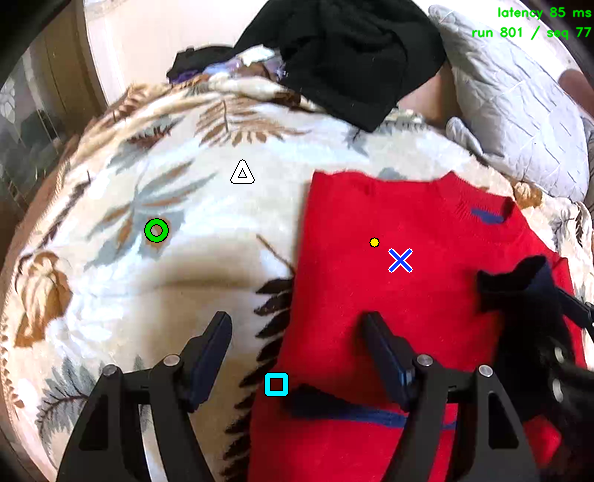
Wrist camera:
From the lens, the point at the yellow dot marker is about 157 mm away.
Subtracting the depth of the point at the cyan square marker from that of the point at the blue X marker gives 44 mm.
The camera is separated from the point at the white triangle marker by 207 mm.
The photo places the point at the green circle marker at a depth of 174 mm.
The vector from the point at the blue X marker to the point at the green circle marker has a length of 201 mm.
